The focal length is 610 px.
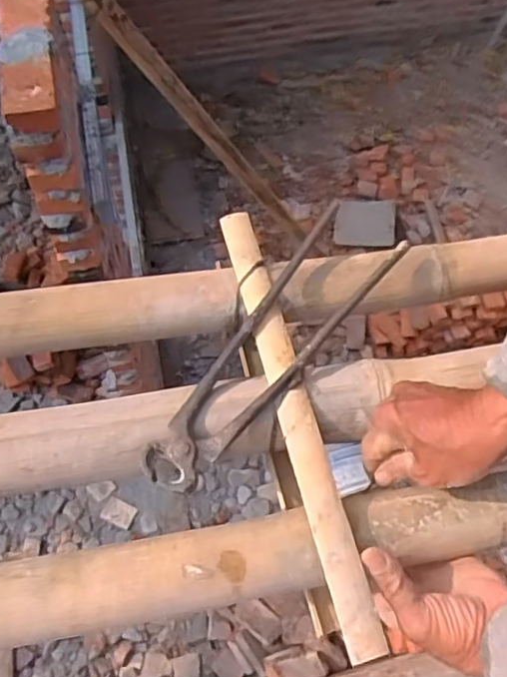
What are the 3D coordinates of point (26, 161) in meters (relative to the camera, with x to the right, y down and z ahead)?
(-0.392, -0.306, 1.044)

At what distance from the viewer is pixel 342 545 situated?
1.446 feet

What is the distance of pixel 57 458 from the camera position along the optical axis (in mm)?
480

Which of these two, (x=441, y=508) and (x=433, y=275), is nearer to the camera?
(x=441, y=508)

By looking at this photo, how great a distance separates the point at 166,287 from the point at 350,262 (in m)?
0.177

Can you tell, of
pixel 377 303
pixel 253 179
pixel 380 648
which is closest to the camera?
pixel 380 648

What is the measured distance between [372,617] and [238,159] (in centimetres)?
223.5

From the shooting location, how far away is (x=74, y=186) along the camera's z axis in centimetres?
112.1

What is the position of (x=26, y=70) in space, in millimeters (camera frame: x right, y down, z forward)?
(-367, -434, 979)

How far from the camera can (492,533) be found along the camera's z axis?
486 mm

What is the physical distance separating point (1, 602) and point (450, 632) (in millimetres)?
320

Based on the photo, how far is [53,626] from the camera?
1.422ft

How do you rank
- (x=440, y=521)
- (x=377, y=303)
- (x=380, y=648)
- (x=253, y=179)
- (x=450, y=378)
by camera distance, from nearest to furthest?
1. (x=380, y=648)
2. (x=440, y=521)
3. (x=450, y=378)
4. (x=377, y=303)
5. (x=253, y=179)

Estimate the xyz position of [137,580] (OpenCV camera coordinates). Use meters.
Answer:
(-0.085, 0.177, 0.444)

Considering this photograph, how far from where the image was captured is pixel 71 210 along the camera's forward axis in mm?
1168

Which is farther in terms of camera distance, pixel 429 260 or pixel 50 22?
pixel 50 22

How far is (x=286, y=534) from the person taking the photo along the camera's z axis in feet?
1.533

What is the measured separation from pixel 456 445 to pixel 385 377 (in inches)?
4.13

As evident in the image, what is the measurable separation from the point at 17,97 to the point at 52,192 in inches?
7.93

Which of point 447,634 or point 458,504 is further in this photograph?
point 458,504

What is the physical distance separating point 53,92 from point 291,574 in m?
0.845

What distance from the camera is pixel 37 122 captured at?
0.975 metres

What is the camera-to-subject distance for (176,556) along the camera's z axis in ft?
1.493
